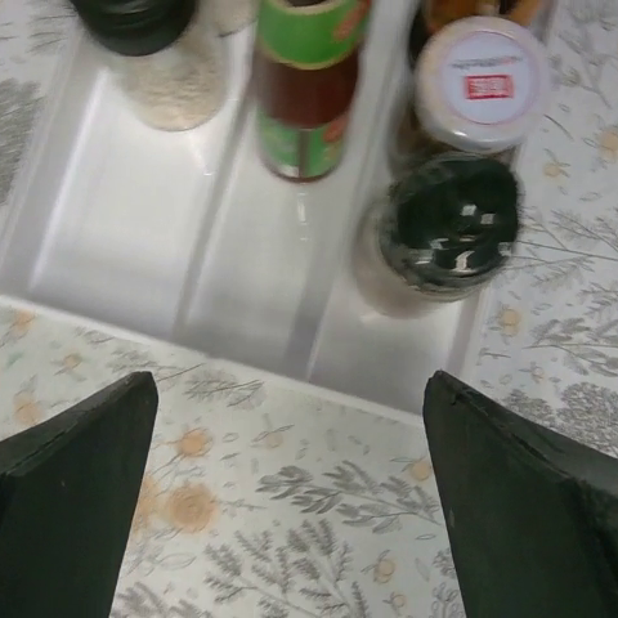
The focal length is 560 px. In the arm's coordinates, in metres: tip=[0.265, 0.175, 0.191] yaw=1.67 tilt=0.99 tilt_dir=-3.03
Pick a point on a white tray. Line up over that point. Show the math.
White tray: pixel (161, 243)
Where the gripper would land: (297, 381)
Offset right in the image ≈ -0.084 m
Offset up in the image ≈ 0.084 m
Image right, in the arm's axes = (cos(yaw), sin(yaw)) = (cos(1.67), sin(1.67)) = (-0.099, 0.995)
Image up, in the arm's axes = (-sin(yaw), cos(yaw)) = (-0.995, -0.099)
Move = offset right · image right + offset up · image up = -0.084 · (-0.099, 0.995) + 0.084 · (-0.995, -0.099) = (-0.075, -0.092) m
Goal = tip + move = (0.265, 0.175) + (-0.075, -0.092) = (0.190, 0.083) m
Length of the move = √((-0.075)² + (-0.092)²) = 0.119 m
Lined up before moving (within 0.02 m)? 0.119 ≥ 0.02, so no
